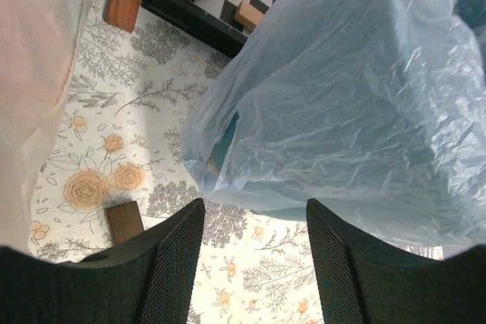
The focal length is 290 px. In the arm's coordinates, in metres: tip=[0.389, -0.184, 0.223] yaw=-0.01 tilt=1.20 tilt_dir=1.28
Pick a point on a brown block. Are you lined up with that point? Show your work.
Brown block: pixel (122, 215)
Spot straight below the gripper: (145, 218)
Offset right in the picture ≈ -0.026 m
Offset up in the picture ≈ 0.002 m
Picture right, in the arm's axes = (cos(yaw), sin(yaw)) = (cos(-0.01), sin(-0.01)) = (1.000, -0.010)
Picture up, in the arm's axes = (-sin(yaw), cos(yaw)) = (0.010, 1.000)
Move = offset right × picture right + offset up × picture up = -0.026 × (1.000, -0.010) + 0.002 × (0.010, 1.000) = (-0.026, 0.002) m
Goal = tip + move = (0.389, -0.184) + (-0.026, 0.002) = (0.363, -0.182) m
Distance to move = √((-0.026)² + 0.002²) = 0.026 m
Lined up (within 0.02 m)? 0.026 ≥ 0.02, so no
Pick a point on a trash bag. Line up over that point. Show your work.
Trash bag: pixel (367, 90)
Spot straight below the gripper: (145, 218)
Offset right in the picture ≈ 0.034 m
Offset up in the picture ≈ 0.052 m
Picture right, in the arm's axes = (cos(yaw), sin(yaw)) = (cos(-0.01), sin(-0.01)) = (1.000, -0.010)
Picture up, in the arm's axes = (-sin(yaw), cos(yaw)) = (0.010, 1.000)
Move = offset right × picture right + offset up × picture up = 0.034 × (1.000, -0.010) + 0.052 × (0.010, 1.000) = (0.035, 0.052) m
Goal = tip + move = (0.389, -0.184) + (0.035, 0.052) = (0.424, -0.132) m
Distance to move = √(0.035² + 0.052²) = 0.063 m
Already lined up (within 0.02 m)? 0.063 ≥ 0.02, so no
